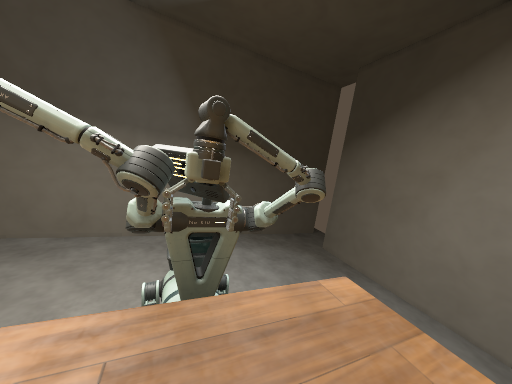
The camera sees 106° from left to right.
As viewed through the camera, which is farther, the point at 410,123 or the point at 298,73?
the point at 298,73

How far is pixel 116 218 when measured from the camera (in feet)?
8.41

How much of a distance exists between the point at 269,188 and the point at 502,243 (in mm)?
2577

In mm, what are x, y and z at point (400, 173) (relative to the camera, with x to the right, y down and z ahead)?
(1683, -215, 2251)

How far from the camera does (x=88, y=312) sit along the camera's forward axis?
139.9 cm

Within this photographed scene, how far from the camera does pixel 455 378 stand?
391 millimetres

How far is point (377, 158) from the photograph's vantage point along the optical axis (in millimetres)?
2514

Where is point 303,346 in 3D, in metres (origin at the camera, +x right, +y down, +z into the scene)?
(0.101, 0.329, 0.412)

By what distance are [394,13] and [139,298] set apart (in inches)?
137.46

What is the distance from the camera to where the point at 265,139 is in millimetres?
433

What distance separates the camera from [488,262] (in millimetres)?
1594

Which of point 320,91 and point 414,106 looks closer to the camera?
point 414,106

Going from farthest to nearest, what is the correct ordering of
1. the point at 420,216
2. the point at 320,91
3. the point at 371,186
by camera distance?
1. the point at 320,91
2. the point at 371,186
3. the point at 420,216

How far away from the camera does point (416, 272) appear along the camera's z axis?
2038 mm

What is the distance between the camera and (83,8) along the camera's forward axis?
207.8cm

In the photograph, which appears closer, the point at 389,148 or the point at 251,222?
the point at 251,222

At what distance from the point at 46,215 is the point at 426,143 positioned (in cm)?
434.9

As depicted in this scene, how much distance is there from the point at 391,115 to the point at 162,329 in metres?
3.00

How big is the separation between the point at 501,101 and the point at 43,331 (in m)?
2.90

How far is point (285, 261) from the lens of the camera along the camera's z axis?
2605mm

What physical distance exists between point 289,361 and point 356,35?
3.03 m

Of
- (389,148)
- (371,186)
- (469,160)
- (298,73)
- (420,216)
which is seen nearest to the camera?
(469,160)

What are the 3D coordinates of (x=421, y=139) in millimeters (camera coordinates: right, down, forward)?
(1787, -567, 2086)
